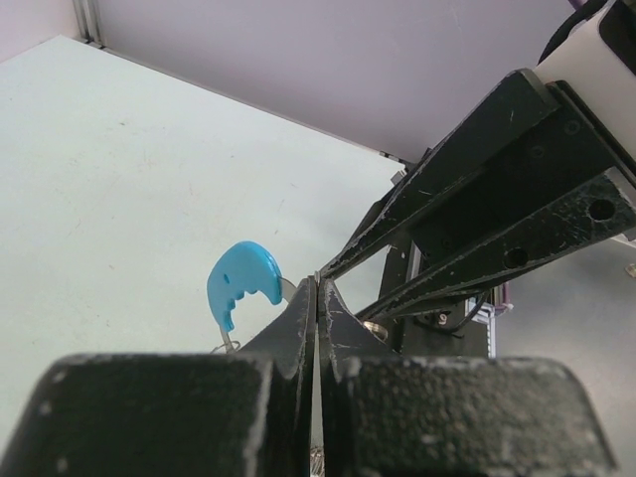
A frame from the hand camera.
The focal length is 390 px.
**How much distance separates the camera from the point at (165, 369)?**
roughly 34 mm

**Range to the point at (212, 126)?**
roughly 679 mm

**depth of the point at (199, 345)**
roughly 429 mm

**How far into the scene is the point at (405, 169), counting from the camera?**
roughly 741 mm

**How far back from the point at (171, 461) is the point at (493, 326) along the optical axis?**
roughly 513 mm

